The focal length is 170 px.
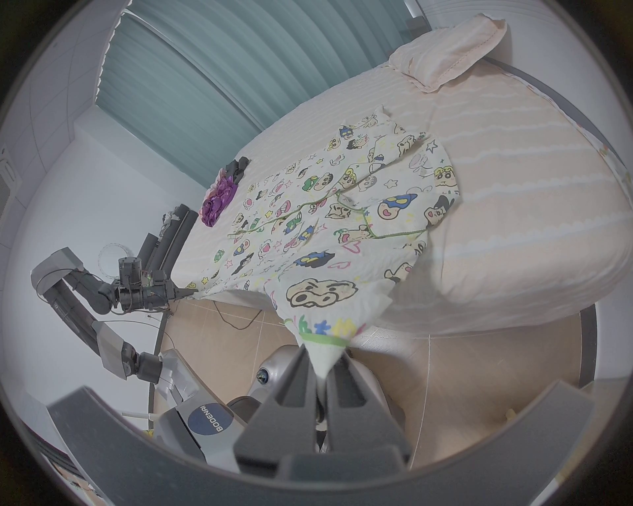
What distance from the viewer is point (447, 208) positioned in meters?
0.182

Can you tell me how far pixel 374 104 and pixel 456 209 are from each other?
1.635 feet

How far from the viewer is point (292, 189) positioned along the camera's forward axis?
17.53 inches

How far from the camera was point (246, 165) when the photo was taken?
3.058 ft

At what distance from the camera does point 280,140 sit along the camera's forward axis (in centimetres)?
79.8

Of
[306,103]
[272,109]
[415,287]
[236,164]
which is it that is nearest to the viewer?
[415,287]

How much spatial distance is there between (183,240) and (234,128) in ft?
5.506

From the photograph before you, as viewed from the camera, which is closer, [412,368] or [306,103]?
[412,368]

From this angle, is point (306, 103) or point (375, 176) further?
point (306, 103)

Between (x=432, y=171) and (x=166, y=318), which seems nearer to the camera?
(x=432, y=171)

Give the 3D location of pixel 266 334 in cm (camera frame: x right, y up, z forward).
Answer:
(-26.3, -43.1, 83.2)

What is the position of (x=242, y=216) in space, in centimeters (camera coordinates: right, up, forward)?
(-24.9, 12.2, 54.5)

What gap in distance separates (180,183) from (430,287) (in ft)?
10.465

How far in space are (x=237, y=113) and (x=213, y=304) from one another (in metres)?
1.905

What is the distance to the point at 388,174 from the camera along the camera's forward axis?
0.914 feet

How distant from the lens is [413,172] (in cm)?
24.4

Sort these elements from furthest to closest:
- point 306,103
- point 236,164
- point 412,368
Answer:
point 306,103, point 236,164, point 412,368

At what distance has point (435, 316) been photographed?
8.60 inches

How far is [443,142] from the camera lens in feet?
0.784

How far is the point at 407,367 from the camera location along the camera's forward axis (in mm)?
442

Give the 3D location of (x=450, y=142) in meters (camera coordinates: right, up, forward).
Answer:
(0.252, 0.207, 0.231)

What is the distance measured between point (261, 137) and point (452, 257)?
5.098 ft

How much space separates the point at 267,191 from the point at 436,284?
53.2cm
